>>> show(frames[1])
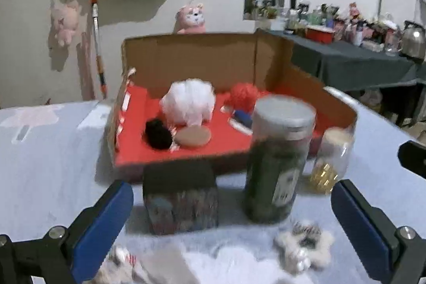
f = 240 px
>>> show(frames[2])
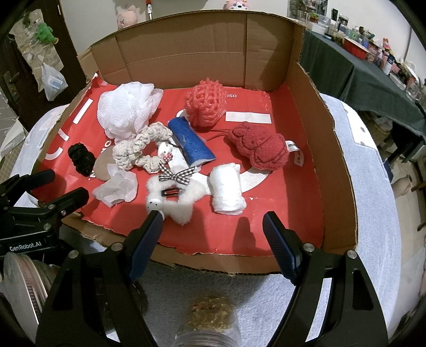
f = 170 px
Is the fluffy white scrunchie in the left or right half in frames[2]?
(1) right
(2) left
(2) left
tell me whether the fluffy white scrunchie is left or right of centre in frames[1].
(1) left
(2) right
(2) right
